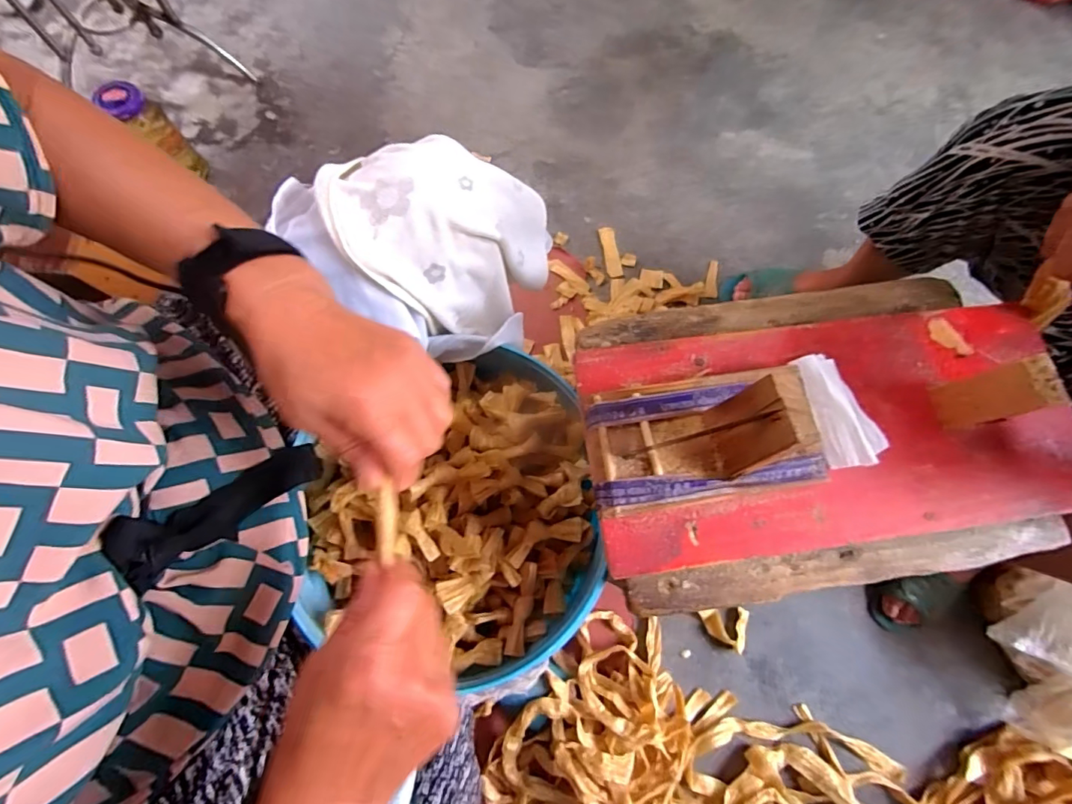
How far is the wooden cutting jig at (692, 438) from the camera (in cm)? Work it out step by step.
Edge pixels: (590, 467), (816, 423)
Actual size ≈ 14.7 cm
Size in pixels = √((816 − 590)² + (467 − 423)²) = 230 px
Focal length ≈ 470 px
Depth = focal length × actual size / size in pixels = 470 × 14.7 / 230 = 30.0 cm
